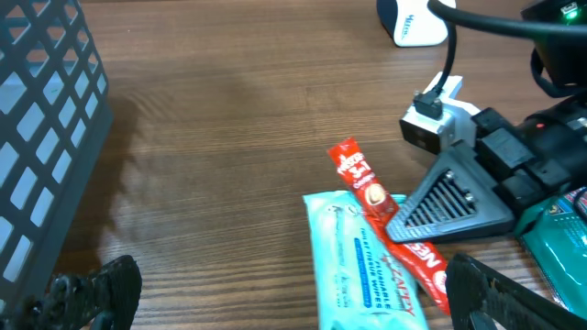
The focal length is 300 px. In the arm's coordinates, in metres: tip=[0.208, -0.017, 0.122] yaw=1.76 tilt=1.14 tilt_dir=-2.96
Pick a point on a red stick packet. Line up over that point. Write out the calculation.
Red stick packet: at (418, 256)
Where the gripper would land: below the picture
Gap right in the picture ≈ 0.091 m
Gap up in the picture ≈ 0.050 m
Picture right, in the arm's axes = (cos(yaw), sin(yaw)) = (cos(1.76), sin(1.76)) = (-0.188, 0.982)
Picture up, in the arm's axes = (-sin(yaw), cos(yaw)) = (-0.982, -0.188)
Move = gap right × picture right + gap up × picture up = 0.091 × (-0.188, 0.982) + 0.050 × (-0.982, -0.188) = (-0.066, 0.080) m
Target = tip + move = (0.208, -0.017) + (-0.066, 0.080) = (0.142, 0.063) m
Distance to move = √((-0.066)² + 0.080²) = 0.104 m
Lined up already (within 0.02 m)? 0.104 ≥ 0.02, so no
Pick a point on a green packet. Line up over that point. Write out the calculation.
Green packet: at (555, 241)
Where the gripper would land: below the picture
Gap right in the picture ≈ 0.212 m
Gap up in the picture ≈ 0.069 m
Picture right, in the arm's axes = (cos(yaw), sin(yaw)) = (cos(1.76), sin(1.76)) = (-0.188, 0.982)
Picture up, in the arm's axes = (-sin(yaw), cos(yaw)) = (-0.982, -0.188)
Move = gap right × picture right + gap up × picture up = 0.212 × (-0.188, 0.982) + 0.069 × (-0.982, -0.188) = (-0.108, 0.195) m
Target = tip + move = (0.208, -0.017) + (-0.108, 0.195) = (0.100, 0.178) m
Distance to move = √((-0.108)² + 0.195²) = 0.223 m
Lined up already (within 0.02 m)? 0.223 ≥ 0.02, so no
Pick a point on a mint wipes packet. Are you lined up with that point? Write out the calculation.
Mint wipes packet: at (365, 284)
Where the gripper would land: below the picture
Gap right in the picture ≈ 0.052 m
Gap up in the picture ≈ 0.032 m
Picture right, in the arm's axes = (cos(yaw), sin(yaw)) = (cos(1.76), sin(1.76)) = (-0.188, 0.982)
Picture up, in the arm's axes = (-sin(yaw), cos(yaw)) = (-0.982, -0.188)
Move = gap right × picture right + gap up × picture up = 0.052 × (-0.188, 0.982) + 0.032 × (-0.982, -0.188) = (-0.041, 0.045) m
Target = tip + move = (0.208, -0.017) + (-0.041, 0.045) = (0.167, 0.028) m
Distance to move = √((-0.041)² + 0.045²) = 0.061 m
Lined up (within 0.02 m)? 0.061 ≥ 0.02, so no
